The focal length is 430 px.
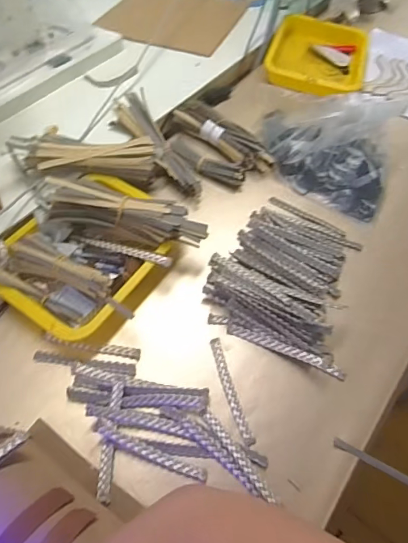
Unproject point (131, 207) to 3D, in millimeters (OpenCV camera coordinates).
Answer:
(-103, -91, 612)

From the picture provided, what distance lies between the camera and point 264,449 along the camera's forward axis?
0.51 meters

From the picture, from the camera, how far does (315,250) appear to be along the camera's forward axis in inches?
25.46

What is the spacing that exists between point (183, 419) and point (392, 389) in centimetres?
26.6

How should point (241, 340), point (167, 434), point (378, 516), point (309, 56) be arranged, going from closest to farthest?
point (167, 434) → point (241, 340) → point (309, 56) → point (378, 516)

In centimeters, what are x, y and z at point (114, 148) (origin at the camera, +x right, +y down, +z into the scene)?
(-14.3, -19.7, 68.4)

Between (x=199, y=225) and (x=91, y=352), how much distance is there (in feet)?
0.74

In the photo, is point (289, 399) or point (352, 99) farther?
point (352, 99)

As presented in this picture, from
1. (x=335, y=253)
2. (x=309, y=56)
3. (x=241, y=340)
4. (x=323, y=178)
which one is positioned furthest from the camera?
(x=309, y=56)

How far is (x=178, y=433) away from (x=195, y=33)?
80.7 cm

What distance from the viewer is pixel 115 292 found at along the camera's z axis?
0.57 meters

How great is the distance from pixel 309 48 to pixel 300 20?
0.07m

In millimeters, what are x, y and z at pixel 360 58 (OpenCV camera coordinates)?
(336, -461, 952)

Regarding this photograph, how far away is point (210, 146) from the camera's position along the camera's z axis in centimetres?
76.7

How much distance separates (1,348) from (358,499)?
3.196 ft

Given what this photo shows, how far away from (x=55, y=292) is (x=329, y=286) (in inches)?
15.34

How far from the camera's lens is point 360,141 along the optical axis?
2.413ft

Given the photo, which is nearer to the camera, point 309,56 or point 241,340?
point 241,340

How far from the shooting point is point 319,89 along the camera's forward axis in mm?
833

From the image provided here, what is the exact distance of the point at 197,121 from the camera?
0.77 metres

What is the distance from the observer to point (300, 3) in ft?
3.35

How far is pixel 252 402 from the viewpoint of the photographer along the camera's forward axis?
537mm

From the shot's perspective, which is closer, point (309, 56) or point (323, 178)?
point (323, 178)
